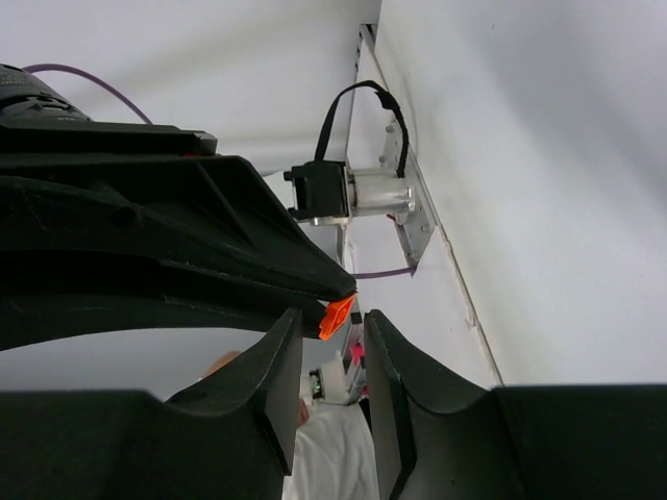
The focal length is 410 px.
Query: Which of the two, point <162, 381> or point <211, 318>, is further from the camera?
Result: Point <162, 381>.
Query: Which is closer to where the photo was taken from, point <63, 355> or point <642, 126>?
Result: Point <642, 126>.
Query: Checking: how far is point <478, 136> from my camera right now? Report lengths in cm.
Result: About 38.0 centimetres.
Query: How far is point <624, 207> from me, looking through this camera? Report lengths in cm.
Result: About 23.3 centimetres.
Query: Distance between point <211, 318> and point <642, 126> please
Report lengths in cm.
Result: About 23.8 centimetres.
Query: What depth would a depth sensor at the camera report for point <624, 173>? Report lengths in cm.
Result: About 23.0 centimetres.
Query: Any idea how far point <624, 173> is from point <63, 355>? Report lengths in cm.
Result: About 148.0 centimetres.
Query: Based on this photo, what's the distance between point <478, 136> and point <162, 381>? Report lengths in cm.
Result: About 145.4 centimetres.
